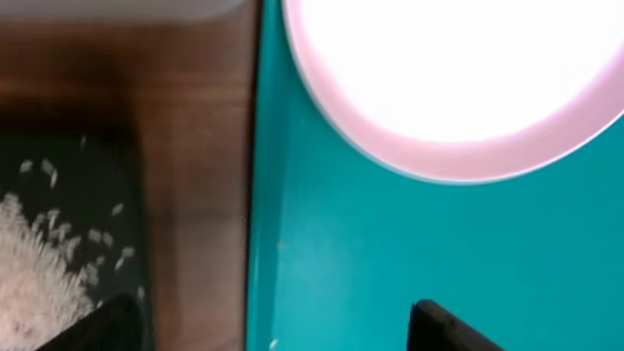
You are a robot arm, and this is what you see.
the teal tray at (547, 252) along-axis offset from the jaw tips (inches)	5.3
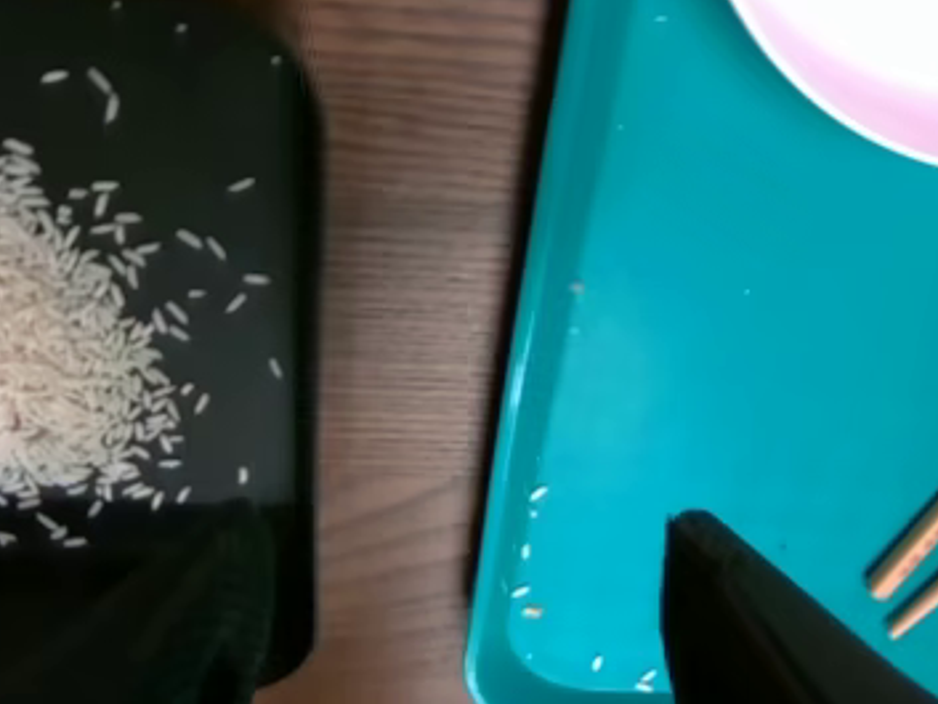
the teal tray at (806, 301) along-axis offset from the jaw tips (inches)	5.2
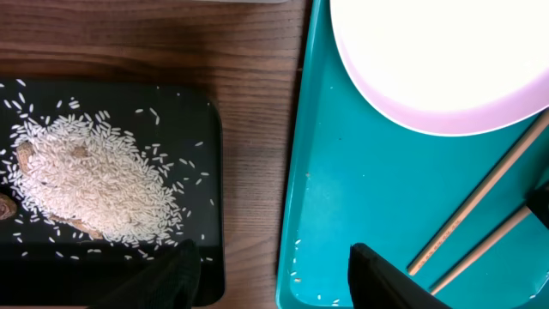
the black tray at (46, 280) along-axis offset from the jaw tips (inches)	3.9
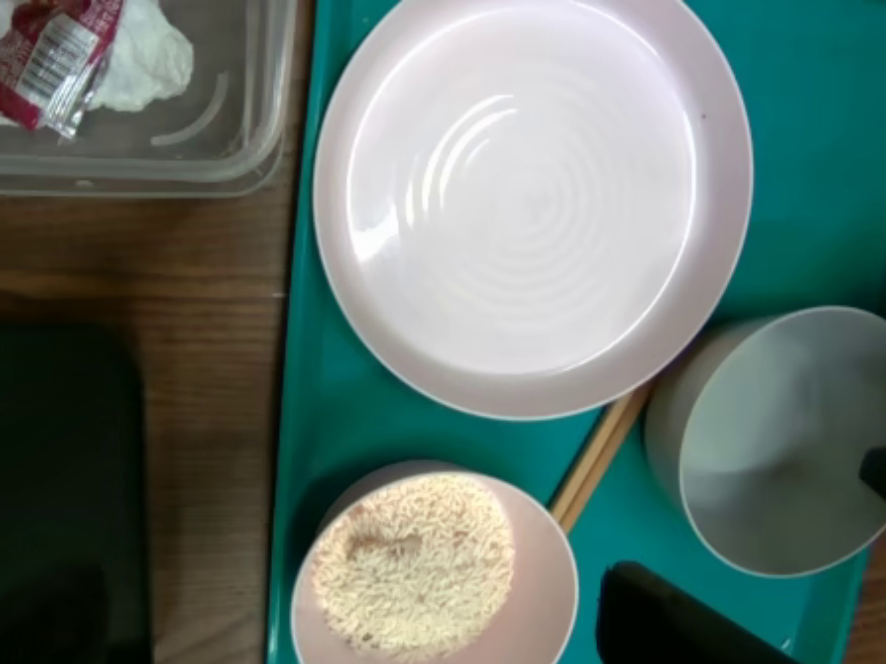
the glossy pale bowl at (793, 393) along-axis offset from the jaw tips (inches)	8.1
